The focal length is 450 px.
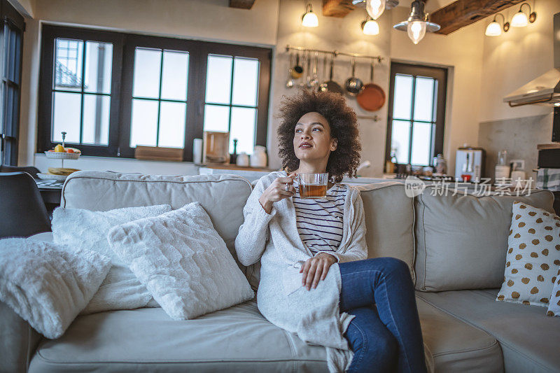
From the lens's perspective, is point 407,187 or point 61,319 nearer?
point 61,319

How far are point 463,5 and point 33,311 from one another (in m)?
4.24

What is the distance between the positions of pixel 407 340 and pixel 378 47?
3971 mm

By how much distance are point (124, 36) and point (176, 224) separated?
3.23m

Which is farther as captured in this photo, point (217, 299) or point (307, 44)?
point (307, 44)

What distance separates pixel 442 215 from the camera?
2.09 m

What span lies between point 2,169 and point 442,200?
2260 mm

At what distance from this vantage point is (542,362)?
1.40 metres

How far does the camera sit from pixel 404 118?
5.04 metres

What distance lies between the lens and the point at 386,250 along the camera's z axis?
200 cm

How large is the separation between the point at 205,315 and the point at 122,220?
48cm

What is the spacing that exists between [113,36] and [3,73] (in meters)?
1.08

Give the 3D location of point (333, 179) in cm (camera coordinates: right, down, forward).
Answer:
(25, -3, 212)

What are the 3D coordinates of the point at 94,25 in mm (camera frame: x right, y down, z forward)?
(-1707, -1478, 4133)

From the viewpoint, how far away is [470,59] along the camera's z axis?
16.4ft

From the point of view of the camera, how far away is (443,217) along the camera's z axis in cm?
209

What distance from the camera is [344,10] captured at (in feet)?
14.5

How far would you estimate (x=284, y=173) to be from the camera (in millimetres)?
1902

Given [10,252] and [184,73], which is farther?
[184,73]

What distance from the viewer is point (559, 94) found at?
3.44 meters

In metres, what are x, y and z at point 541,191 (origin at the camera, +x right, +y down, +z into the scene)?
(1.35, 0.03, 2.32)

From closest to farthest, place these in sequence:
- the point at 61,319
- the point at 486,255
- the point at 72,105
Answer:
the point at 61,319, the point at 486,255, the point at 72,105

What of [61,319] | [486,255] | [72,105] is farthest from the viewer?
[72,105]
